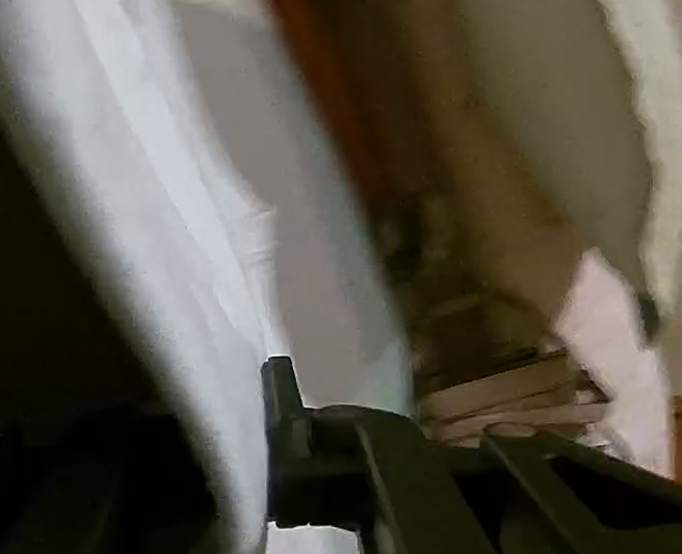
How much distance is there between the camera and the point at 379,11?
2.165ft

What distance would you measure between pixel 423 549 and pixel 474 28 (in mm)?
594

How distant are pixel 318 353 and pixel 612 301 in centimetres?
42.7

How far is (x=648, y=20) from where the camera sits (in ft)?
1.753

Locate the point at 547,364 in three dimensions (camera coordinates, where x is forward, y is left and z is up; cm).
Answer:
(60.2, -16.6, -7.1)

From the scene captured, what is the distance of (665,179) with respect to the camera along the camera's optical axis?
0.546 metres

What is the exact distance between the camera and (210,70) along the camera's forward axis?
38.8cm

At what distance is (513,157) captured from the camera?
2.171 ft

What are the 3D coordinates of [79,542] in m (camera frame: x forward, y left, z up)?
(0.065, 0.023, -0.025)

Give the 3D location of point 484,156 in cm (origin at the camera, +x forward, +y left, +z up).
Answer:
(67.3, -12.9, 10.5)

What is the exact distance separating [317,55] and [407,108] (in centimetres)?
12.1

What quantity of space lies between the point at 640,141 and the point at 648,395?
36.3 cm

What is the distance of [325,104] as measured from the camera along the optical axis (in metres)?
0.594

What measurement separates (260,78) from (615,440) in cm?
40.5

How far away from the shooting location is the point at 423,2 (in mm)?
648

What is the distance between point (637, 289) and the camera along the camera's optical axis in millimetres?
572

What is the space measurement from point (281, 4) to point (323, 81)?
0.071 m

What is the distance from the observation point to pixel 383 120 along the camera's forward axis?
68.4cm
